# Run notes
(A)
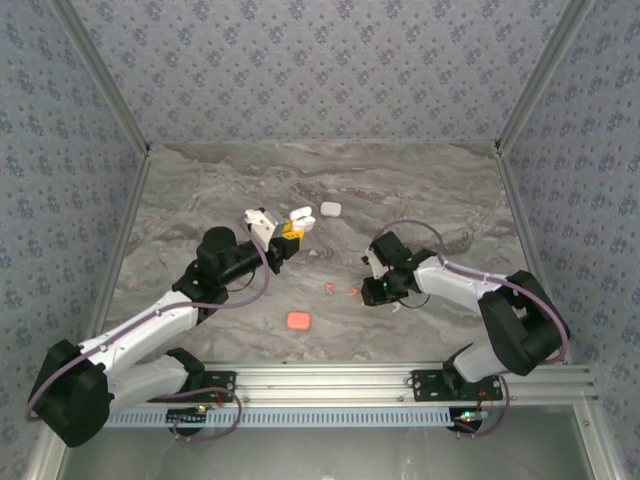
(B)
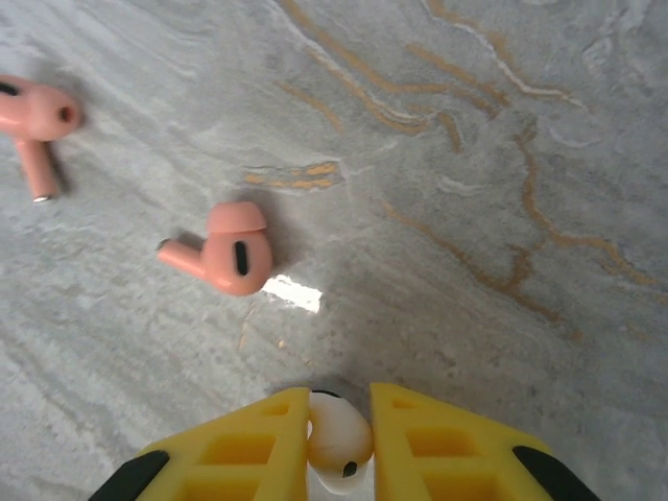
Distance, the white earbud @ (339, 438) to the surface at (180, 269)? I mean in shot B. My estimate is 0.059 m.
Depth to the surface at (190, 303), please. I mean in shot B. Maybe 0.110 m.
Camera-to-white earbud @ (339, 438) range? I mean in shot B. Roughly 0.084 m.
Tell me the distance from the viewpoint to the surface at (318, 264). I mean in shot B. Roughly 0.096 m from the viewpoint.
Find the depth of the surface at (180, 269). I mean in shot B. Close to 0.109 m.
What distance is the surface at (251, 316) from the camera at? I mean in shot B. Maybe 0.105 m.
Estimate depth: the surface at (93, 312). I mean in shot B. Roughly 0.122 m from the viewpoint.
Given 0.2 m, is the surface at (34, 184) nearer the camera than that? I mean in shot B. yes
